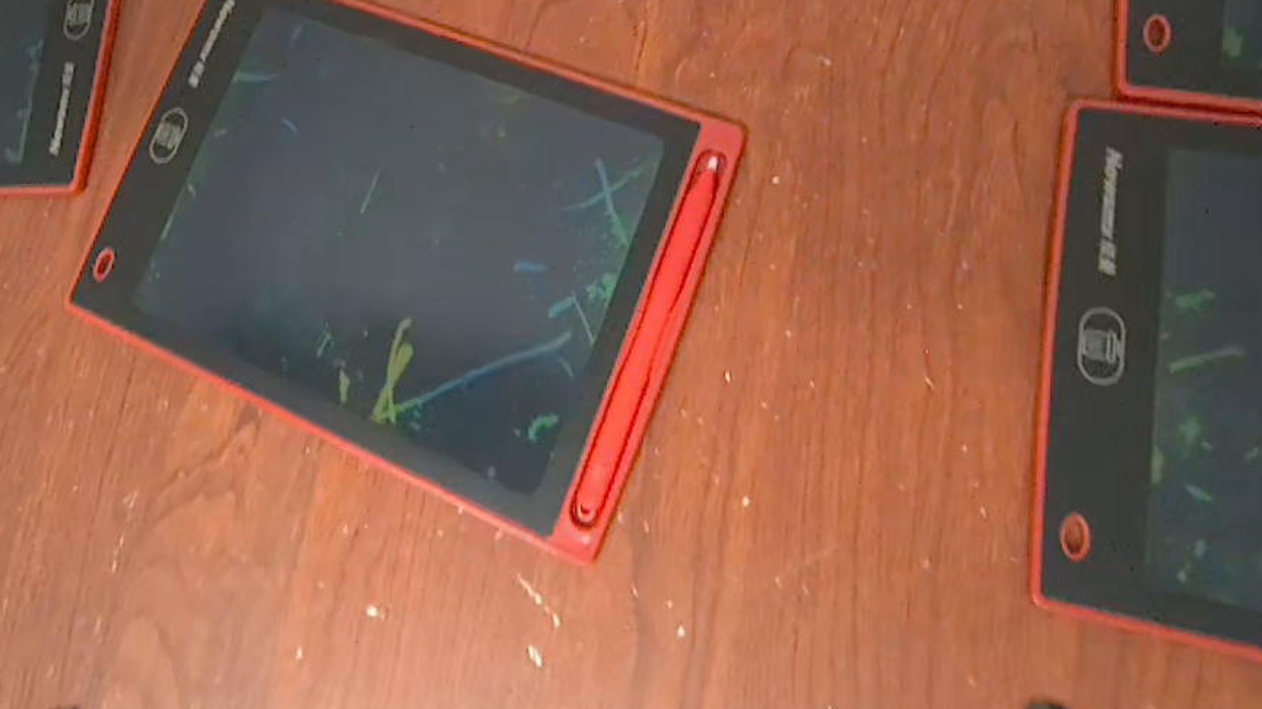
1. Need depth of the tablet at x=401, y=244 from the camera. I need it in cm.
approximately 35 centimeters
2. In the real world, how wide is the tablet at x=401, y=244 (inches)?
approximately 5 inches
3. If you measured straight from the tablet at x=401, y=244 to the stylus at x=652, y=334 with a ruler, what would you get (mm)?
approximately 94 millimeters
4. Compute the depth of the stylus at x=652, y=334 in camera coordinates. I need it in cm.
approximately 32 centimeters
